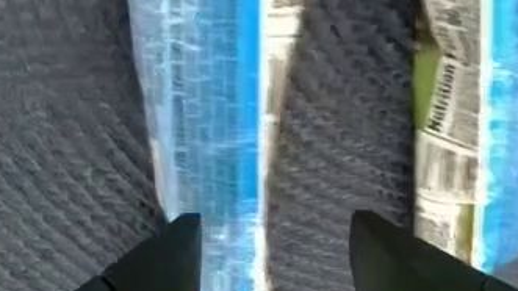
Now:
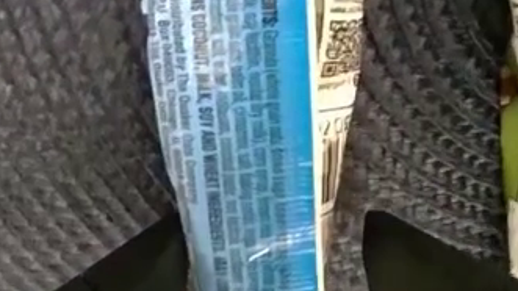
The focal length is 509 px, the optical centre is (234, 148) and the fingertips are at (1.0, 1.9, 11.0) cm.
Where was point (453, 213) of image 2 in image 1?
[374, 142]
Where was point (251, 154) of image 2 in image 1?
[210, 64]
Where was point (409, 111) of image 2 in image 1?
[342, 51]
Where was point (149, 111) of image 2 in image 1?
[125, 33]
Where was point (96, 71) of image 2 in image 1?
out of view
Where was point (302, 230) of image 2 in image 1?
[249, 132]
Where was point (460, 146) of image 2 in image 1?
[382, 84]
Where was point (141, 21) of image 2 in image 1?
out of view
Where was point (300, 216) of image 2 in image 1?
[248, 119]
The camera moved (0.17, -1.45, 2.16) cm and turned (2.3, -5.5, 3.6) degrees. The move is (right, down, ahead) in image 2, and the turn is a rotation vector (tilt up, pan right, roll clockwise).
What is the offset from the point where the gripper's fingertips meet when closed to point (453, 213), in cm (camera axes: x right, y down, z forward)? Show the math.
In image 1: (374, 142)
Lens distortion: small
Without the rotation = (374, 142) rotated by (-2.3, 5.5, -3.6) degrees = (428, 152)
Parallax in y = 152 - 213 = -61 px
Pixels from centre = 152 - 148 = 4 px
Depth = (focal length * move down - pixels from centre * move ahead) / parallax = (509 * (-1.45) - 4 * 2.16) / (-61) = (-738.05 - 8.64) / (-61) = -746.69 / (-61) = 12.2 cm
Right of the camera = (x - centre x) * depth / focal length = (453 - 234) * 12.2 / 509 = 5.2 cm
Down from the camera = (y - centre y) * depth / focal length = (213 - 148) * 12.2 / 509 = 1.6 cm
Offset = (right, down, depth) - fingertips = (5.2, 1.6, 12.2) - (1.0, 1.9, 11.0) = (4.2, -0.3, 1.2) cm
Between the fingers? maybe
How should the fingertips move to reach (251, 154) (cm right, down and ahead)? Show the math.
In image 1: (210, 64)
Lens distortion: small
Without the rotation = (210, 64) rotated by (-2.3, 5.5, -3.6) degrees = (254, 85)
Parallax in y = 85 - 154 = -69 px
Pixels from centre = 85 - 148 = -63 px
Depth = (focal length * move down - pixels from centre * move ahead) / parallax = (509 * (-1.45) - (-63) * 2.16) / (-69) = (-738.05 - (-136.08)) / (-69) = -601.97 / (-69) = 8.7 cm
Right of the camera = (x - centre x) * depth / focal length = (251 - 234) * 8.7 / 509 = 0.3 cm
Down from the camera = (y - centre y) * depth / focal length = (154 - 148) * 8.7 / 509 = 0.1 cm
Offset = (right, down, depth) - fingertips = (0.3, 0.1, 8.7) - (1.0, 1.9, 11.0) = (-0.7, -1.8, -2.3) cm
Between the fingers? no
